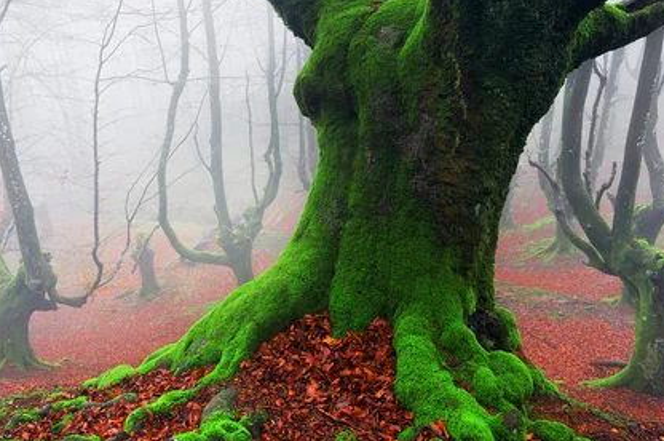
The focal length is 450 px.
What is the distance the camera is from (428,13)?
12.0 ft

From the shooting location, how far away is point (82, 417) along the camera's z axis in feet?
11.7

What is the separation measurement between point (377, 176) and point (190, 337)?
2684 mm

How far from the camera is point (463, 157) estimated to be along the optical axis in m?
3.85

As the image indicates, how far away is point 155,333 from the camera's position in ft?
42.1

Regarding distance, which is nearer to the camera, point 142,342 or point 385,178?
point 385,178

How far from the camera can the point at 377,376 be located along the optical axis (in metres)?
3.71

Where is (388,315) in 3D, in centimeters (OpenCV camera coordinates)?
(51, 87, 415)

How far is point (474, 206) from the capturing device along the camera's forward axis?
3.98 meters

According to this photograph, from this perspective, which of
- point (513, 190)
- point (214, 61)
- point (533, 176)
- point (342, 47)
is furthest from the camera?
point (533, 176)

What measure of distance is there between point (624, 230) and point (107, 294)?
16792 millimetres

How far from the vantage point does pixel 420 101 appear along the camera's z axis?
12.8 feet

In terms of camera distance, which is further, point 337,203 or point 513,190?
point 513,190

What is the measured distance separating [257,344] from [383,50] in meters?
2.94

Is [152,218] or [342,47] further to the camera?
[152,218]

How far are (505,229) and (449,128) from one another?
1566 centimetres

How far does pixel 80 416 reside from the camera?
3608 millimetres

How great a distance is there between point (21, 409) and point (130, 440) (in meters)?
1.69

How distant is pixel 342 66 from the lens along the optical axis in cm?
439

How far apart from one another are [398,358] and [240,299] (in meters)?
1.87

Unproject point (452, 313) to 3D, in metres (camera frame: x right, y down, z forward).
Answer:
(1.03, 0.81, 3.96)

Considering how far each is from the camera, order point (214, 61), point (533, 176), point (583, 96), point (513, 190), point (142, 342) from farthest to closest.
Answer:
point (533, 176), point (513, 190), point (214, 61), point (142, 342), point (583, 96)

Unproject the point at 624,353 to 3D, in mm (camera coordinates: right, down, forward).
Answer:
(5705, 2630, 9233)
